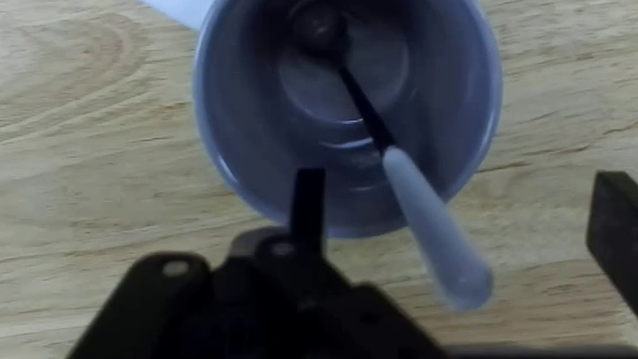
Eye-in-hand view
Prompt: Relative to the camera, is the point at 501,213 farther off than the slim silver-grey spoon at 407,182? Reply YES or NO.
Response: YES

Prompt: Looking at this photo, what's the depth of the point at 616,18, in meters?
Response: It's about 0.291 meters away.

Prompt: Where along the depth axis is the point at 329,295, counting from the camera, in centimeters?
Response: That's 10.3 centimeters.

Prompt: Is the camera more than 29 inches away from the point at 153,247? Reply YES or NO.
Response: NO

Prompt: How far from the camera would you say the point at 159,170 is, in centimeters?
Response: Roughly 31.5 centimeters.

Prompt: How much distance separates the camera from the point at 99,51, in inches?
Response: 11.9 inches, roughly.

